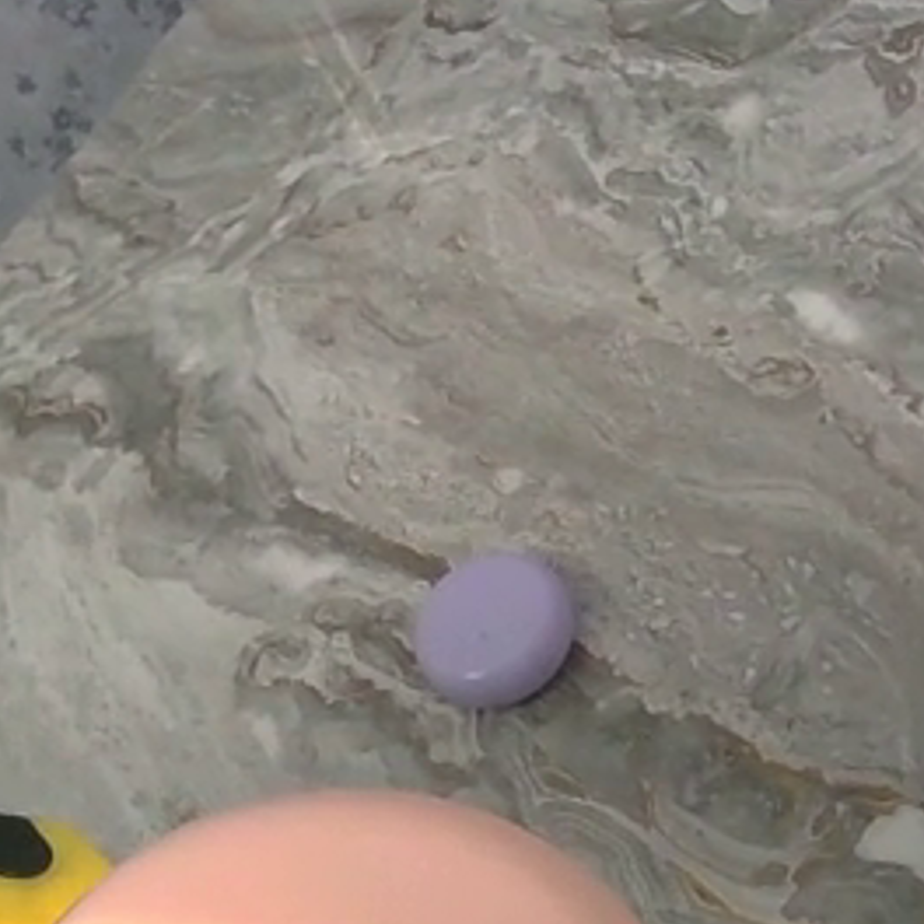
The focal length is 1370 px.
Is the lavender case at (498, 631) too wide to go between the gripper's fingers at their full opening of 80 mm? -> Nope.
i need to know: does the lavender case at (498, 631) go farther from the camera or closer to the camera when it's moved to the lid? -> Closer.
